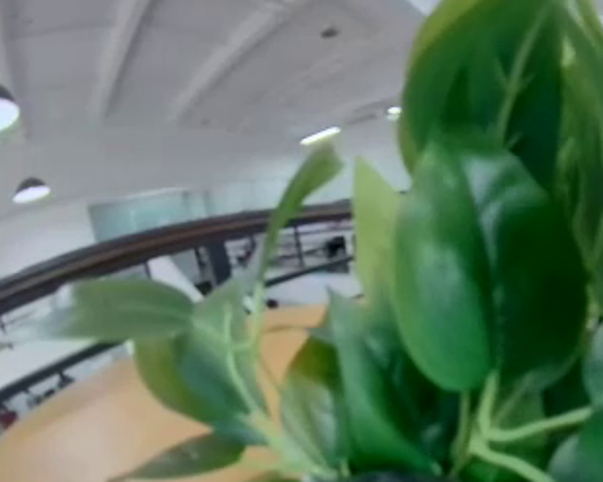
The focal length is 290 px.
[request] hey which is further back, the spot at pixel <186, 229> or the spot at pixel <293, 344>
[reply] The spot at pixel <186, 229>
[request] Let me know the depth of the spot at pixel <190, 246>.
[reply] 82.1 cm
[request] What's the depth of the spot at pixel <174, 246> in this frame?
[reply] 79.3 cm
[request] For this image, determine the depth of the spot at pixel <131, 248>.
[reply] 71.7 cm
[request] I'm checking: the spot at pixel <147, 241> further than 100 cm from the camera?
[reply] No
